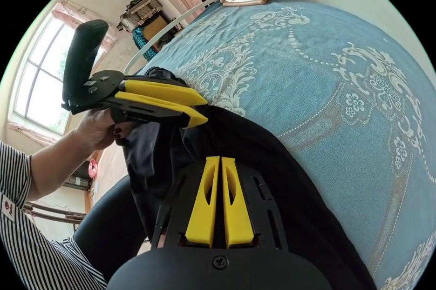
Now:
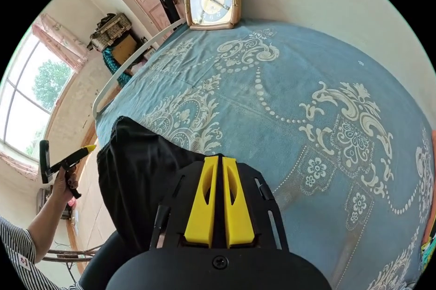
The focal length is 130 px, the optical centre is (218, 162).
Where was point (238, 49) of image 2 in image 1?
[271, 16]
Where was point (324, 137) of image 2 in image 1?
[358, 80]
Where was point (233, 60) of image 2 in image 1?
[266, 23]
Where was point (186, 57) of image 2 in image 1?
[220, 24]
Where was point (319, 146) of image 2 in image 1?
[354, 85]
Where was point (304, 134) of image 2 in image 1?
[338, 73]
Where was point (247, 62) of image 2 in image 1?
[279, 24]
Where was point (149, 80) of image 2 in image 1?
[183, 44]
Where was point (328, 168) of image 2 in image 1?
[366, 105]
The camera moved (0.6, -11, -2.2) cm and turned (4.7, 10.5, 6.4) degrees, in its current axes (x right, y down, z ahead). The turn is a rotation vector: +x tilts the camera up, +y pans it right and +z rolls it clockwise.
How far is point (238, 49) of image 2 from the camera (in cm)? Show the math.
Same point in image 1: (271, 16)
Lens distortion: too large to triangulate
Estimated depth ≈ 32.9 cm
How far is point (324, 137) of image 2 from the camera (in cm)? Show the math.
Same point in image 1: (358, 80)
Lens distortion: too large to triangulate
Estimated depth ≈ 18.9 cm
